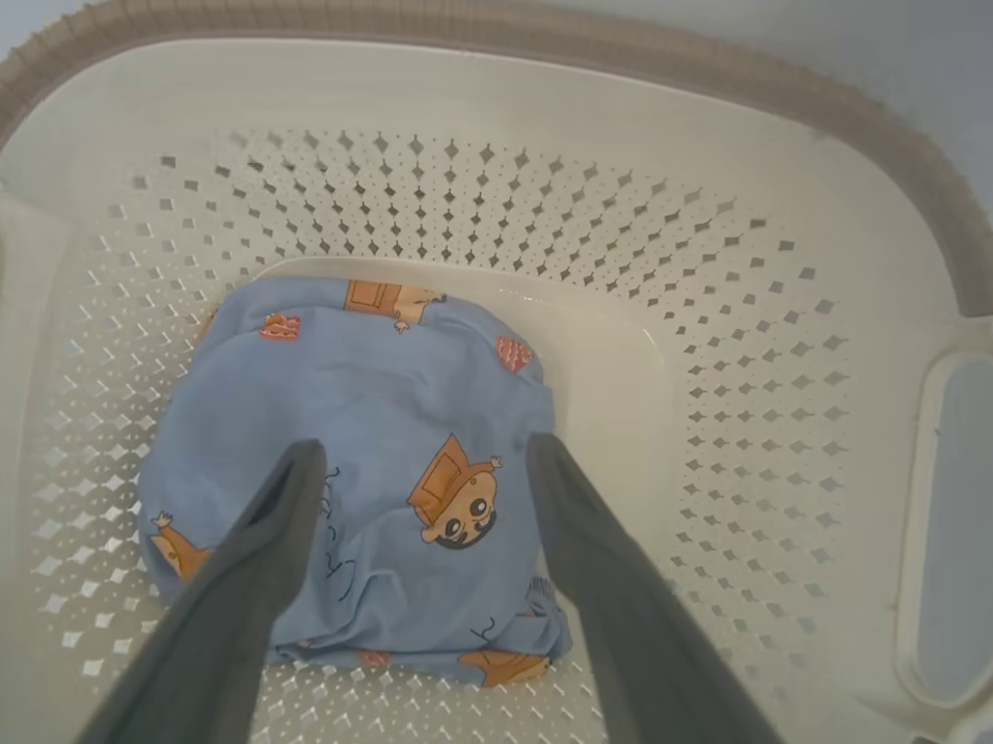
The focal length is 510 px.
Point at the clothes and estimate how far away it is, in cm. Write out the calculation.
Location: (359, 403)
Opposite edges: (341, 666), (390, 283)
Span in the image = sqrt((390 - 341)**2 + (666 - 283)**2) = 386 px
True span ~ 15.1 cm
Depth = focal length * true span / span in the image = 510 * 15.1 / 386 = 20.0 cm
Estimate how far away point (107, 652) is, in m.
0.164
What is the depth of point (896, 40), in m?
0.122
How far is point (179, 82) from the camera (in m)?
0.136
